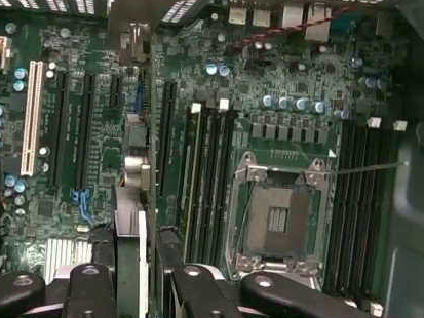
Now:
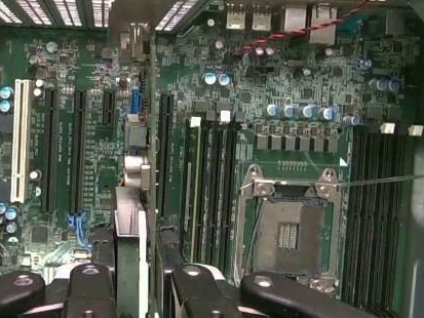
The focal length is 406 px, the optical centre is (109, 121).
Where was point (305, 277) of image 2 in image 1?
[291, 259]
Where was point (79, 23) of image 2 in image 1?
[92, 11]
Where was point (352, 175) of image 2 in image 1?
[340, 166]
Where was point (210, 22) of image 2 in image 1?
[214, 16]
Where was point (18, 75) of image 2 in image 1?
[33, 57]
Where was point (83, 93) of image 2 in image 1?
[93, 77]
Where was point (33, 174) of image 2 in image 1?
[42, 151]
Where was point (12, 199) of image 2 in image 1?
[22, 173]
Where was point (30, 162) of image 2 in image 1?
[40, 139]
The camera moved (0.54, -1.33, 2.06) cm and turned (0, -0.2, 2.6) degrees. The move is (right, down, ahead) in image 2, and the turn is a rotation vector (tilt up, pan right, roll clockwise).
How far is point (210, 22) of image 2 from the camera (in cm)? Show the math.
Match in image 1: (214, 16)
Lens distortion: small
Without the rotation = (214, 16) rotated by (0, 0.2, -2.6) degrees = (211, 11)
Disparity in y = 11 − 22 = -11 px
Pixels from centre = 11 − 121 = -110 px
Depth = (focal length × move down − pixels from centre × move ahead) / disparity = (406 × (-1.33) − (-110) × 2.06) / (-11) = (-539.98 − (-226.6)) / (-11) = -313.38 / (-11) = 28.5 cm
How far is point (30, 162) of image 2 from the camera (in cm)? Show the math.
Match in image 1: (40, 139)
Lens distortion: small
Without the rotation = (40, 139) rotated by (0, 0.2, -2.6) degrees = (42, 142)
Disparity in y = 142 − 162 = -20 px
Pixels from centre = 142 − 121 = 21 px
Depth = (focal length × move down − pixels from centre × move ahead) / disparity = (406 × (-1.33) − 21 × 2.06) / (-20) = (-539.98 − 43.26) / (-20) = -583.24 / (-20) = 29.2 cm
